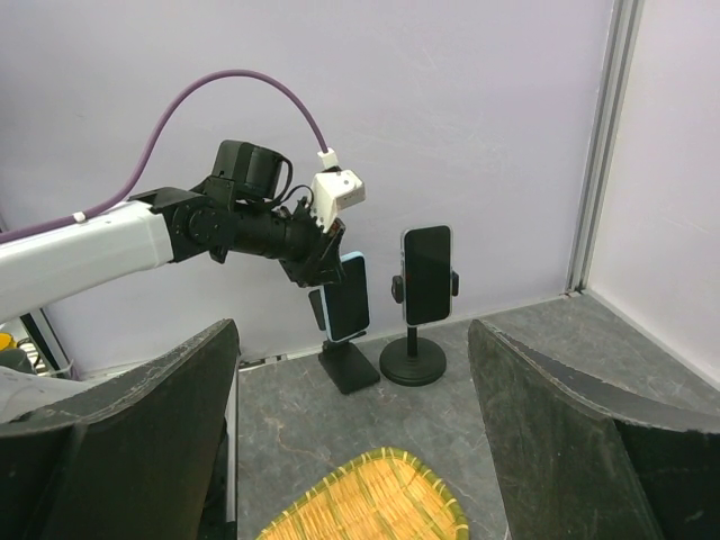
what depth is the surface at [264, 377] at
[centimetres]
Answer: Approximately 75.4 cm.
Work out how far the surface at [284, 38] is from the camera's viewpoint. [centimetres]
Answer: Approximately 62.6 cm.
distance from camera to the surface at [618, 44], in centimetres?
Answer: Approximately 72.1 cm.
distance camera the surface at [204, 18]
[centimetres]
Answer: Approximately 59.3 cm.
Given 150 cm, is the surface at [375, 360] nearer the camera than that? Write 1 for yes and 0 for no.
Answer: 1
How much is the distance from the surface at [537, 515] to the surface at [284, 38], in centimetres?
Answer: Approximately 67.3 cm.
